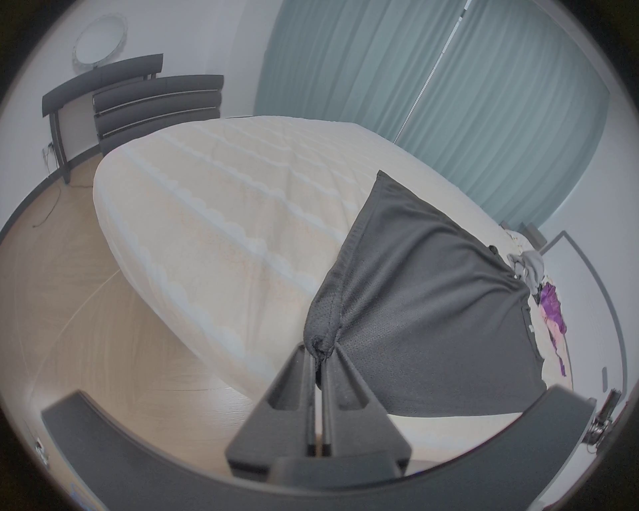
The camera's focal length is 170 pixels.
So how far is the spot at (255, 145) from the spot at (252, 374) (cm)?
Somewhere around 35.7 cm.

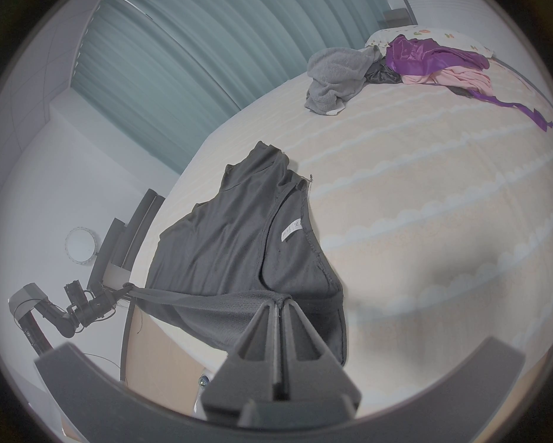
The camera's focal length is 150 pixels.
So how far is the spot at (174, 219) from the spot at (394, 214) (cm)?
Somewhere around 65.3 cm.

